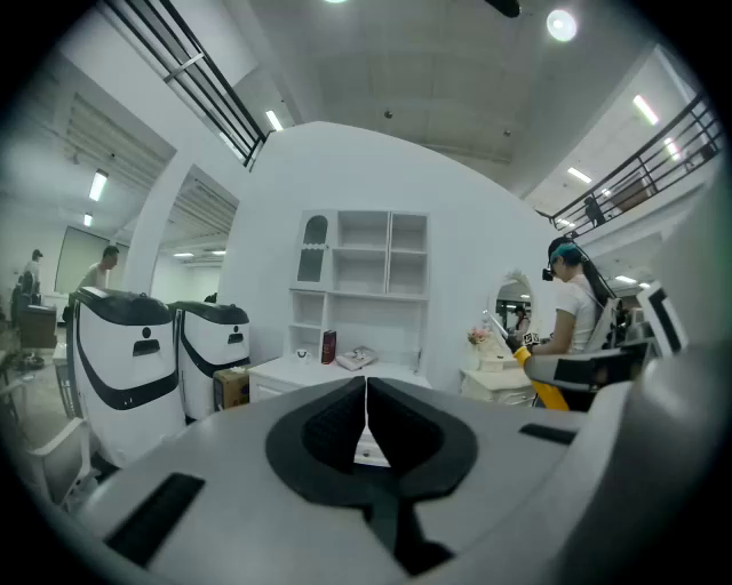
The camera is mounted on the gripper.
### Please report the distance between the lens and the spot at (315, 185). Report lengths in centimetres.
Close to 162.1 cm.

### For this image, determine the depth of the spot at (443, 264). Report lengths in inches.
I'd say 53.2 in.

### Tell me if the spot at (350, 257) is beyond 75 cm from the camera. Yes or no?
Yes.

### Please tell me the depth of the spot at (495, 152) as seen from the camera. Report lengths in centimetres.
Roughly 323.2 cm.

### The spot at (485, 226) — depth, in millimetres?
I'd estimate 1358 mm.

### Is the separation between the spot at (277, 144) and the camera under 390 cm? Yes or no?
Yes.

